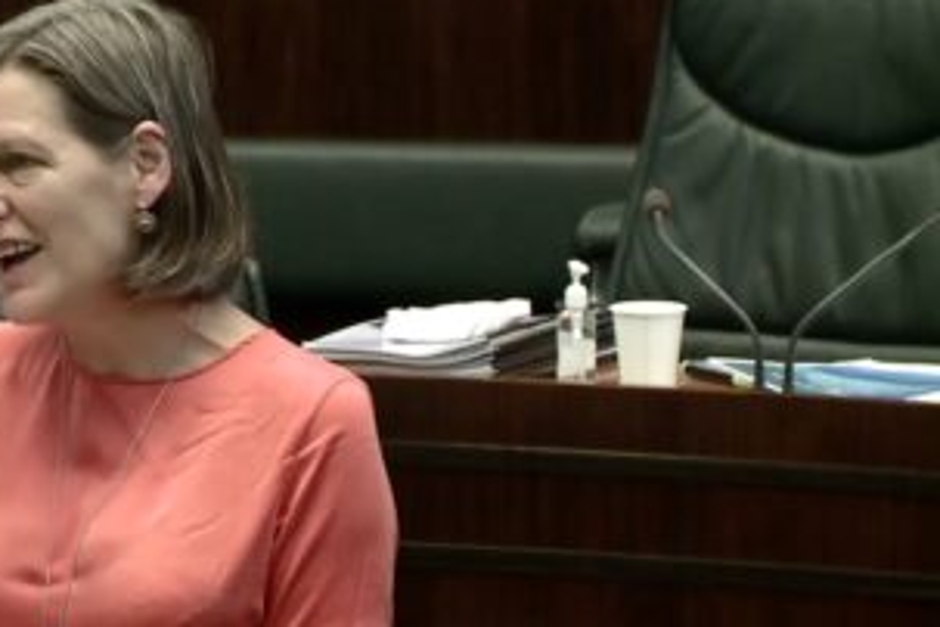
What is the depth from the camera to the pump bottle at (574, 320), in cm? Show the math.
Edges: (576, 259), (576, 380)
True size across the view ≈ 13.5 cm
Size in the image = 380 − 259 = 121 px
Focal length ≈ 8030 px
Depth = focal length × true size ÷ size in the image = 8030 × 13.5 ÷ 121 = 895.9 cm
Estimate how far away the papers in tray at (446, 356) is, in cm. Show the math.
Edges: (303, 347), (550, 336)
True size across the view ≈ 27.4 cm
Size in the image = √((550 − 303)² + (347 − 336)²) = 247 px
Depth = focal length × true size ÷ size in the image = 8030 × 27.4 ÷ 247 = 890.8 cm
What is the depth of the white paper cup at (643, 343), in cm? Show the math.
Edges: (647, 300), (647, 387)
True size across the view ≈ 9.6 cm
Size in the image = 387 − 300 = 87 px
Depth = focal length × true size ÷ size in the image = 8030 × 9.6 ÷ 87 = 886.1 cm
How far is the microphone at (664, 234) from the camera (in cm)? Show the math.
Edges: (644, 192), (765, 378)
True size across the view ≈ 26.2 cm
Size in the image = √((765 − 644)² + (378 − 192)²) = 222 px
Depth = focal length × true size ÷ size in the image = 8030 × 26.2 ÷ 222 = 947.7 cm
